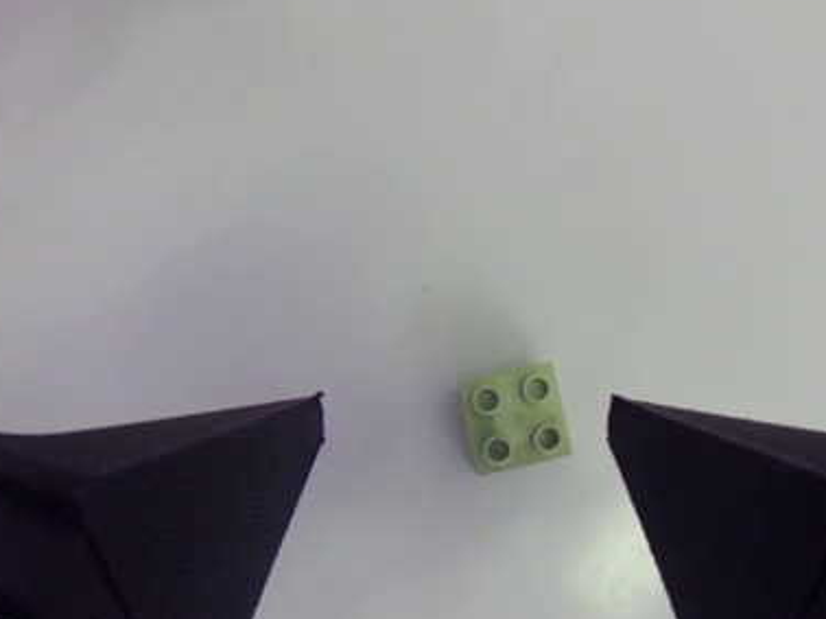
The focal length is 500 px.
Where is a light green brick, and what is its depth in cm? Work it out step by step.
Position in the image: (521, 421)
Edge pixels: (466, 429), (562, 407)
Apparent size = sqrt((562 - 466)**2 + (429 - 407)**2) = 98 px
True size ~ 3.2 cm
Distance = focal length * true size / apparent size = 500 * 3.2 / 98 = 16.3 cm
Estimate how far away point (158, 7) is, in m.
0.241
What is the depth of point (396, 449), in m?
0.170
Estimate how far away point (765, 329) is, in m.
0.184
